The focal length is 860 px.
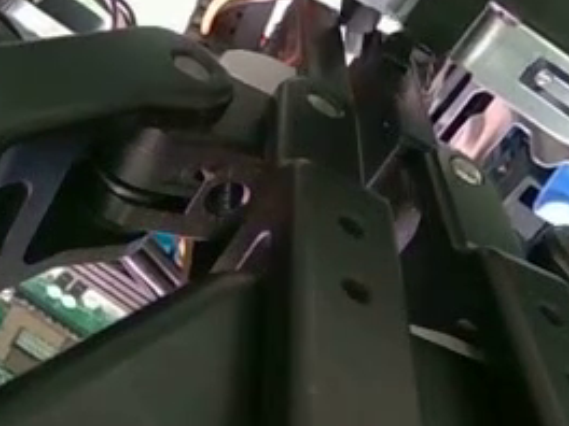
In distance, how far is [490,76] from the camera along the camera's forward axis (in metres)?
0.13

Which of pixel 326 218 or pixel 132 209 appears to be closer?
pixel 326 218

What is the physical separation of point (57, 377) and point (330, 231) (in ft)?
0.11

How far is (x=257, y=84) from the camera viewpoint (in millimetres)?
129

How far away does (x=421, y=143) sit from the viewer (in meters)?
0.13

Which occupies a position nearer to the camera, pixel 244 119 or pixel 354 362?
pixel 354 362

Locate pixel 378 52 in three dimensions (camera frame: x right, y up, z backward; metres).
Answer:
(0.016, 0.028, -0.145)

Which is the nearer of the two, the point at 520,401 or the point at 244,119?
the point at 520,401

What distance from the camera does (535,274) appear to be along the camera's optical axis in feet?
0.34

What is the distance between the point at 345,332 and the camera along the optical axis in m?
0.08

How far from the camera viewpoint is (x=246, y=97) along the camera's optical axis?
121 mm

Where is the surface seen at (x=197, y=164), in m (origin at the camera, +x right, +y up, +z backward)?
(-0.011, 0.006, -0.111)

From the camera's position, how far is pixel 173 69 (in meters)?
0.11

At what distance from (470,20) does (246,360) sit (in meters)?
0.07

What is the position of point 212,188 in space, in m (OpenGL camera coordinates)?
(-0.010, 0.003, -0.114)

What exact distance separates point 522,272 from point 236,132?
0.04 meters

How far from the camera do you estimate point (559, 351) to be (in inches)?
3.59

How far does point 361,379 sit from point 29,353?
34.2 centimetres

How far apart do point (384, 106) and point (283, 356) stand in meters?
0.07

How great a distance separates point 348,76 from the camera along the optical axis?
0.444ft

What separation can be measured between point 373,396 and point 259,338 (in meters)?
0.01
